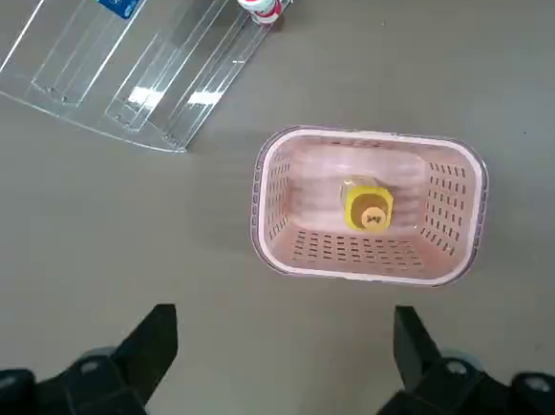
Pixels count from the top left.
**Question:** aim check on the yellow drink at (368,209), tolerance 45 millimetres
Reply YES or NO.
**Answer:** NO.

**Question:** Is the pink basket at (363,260) leftward or rightward of the gripper?
**Answer:** The pink basket at (363,260)? right.

**Question:** how far forward along the tool axis is the pink basket at (363,260) relative to the finger tips
**Answer:** About 388 millimetres.

